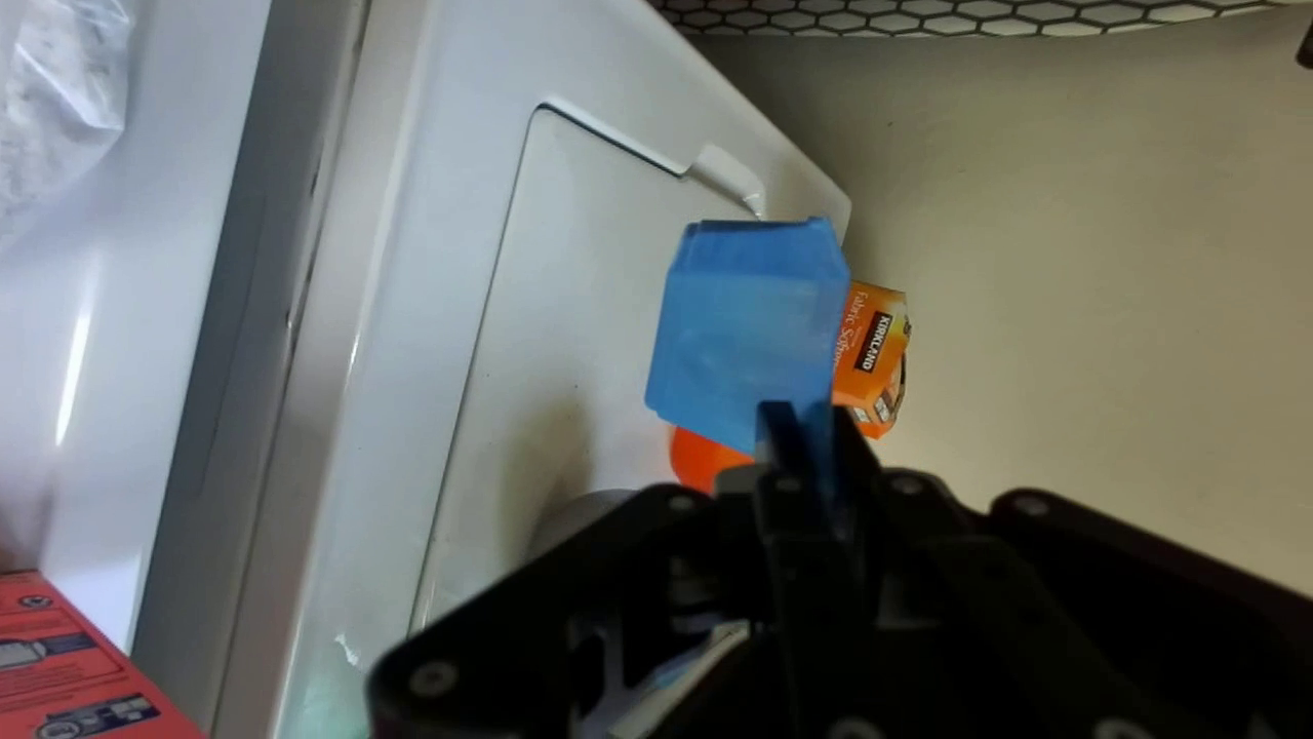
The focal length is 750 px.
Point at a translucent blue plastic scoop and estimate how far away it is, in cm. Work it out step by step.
Position in the image: (754, 319)
Endpoints: (728, 447), (768, 222)
Apparent span = sqrt((768 - 728)^2 + (447 - 222)^2) = 229 px
Physical span ≈ 5.4 cm
Depth = focal length * physical span / apparent span = 750 * 5.4 / 229 = 17.7 cm
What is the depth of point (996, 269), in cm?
88.9
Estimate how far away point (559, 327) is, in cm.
46.9
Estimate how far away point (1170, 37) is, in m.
0.81
